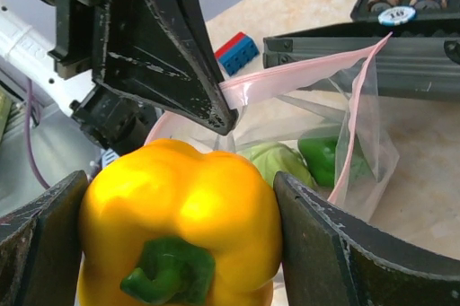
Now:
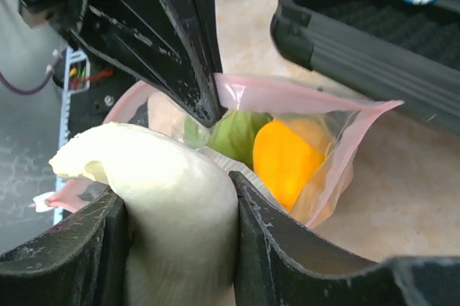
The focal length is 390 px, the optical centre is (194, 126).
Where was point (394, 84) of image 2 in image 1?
[386, 70]
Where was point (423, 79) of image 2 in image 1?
[406, 55]
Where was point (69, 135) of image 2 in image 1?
hidden
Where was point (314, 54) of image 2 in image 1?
hidden
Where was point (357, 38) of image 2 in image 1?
[336, 43]
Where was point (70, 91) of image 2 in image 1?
hidden
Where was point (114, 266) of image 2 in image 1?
on the gripper
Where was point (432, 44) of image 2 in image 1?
hidden
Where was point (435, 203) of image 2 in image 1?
out of view
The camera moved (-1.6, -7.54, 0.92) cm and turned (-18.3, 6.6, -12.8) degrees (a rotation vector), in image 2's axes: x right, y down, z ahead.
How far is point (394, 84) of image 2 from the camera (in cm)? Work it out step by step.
Match in image 1: (386, 70)
Lens distortion: small
Corrected for the turn = (386, 70) rotated by (18.3, -6.6, 12.8) degrees = (368, -18)
Shift in y = -18 - 84 = -102 px
Pixels from centre = -18 - 126 = -144 px
Depth = (focal length * move down - pixels from centre * move ahead) / shift = (390 * (-7.54) - (-144) * 0.92) / (-102) = (-2940.6 - (-132.48)) / (-102) = -2808.12 / (-102) = 27.5 cm
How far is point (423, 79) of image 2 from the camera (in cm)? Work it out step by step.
Match in image 1: (406, 55)
Lens distortion: small
Corrected for the turn = (406, 55) rotated by (18.3, -6.6, 12.8) degrees = (392, -28)
Shift in y = -28 - 79 = -107 px
Pixels from centre = -28 - 126 = -154 px
Depth = (focal length * move down - pixels from centre * move ahead) / shift = (390 * (-7.54) - (-154) * 0.92) / (-107) = (-2940.6 - (-141.68)) / (-107) = -2798.92 / (-107) = 26.2 cm
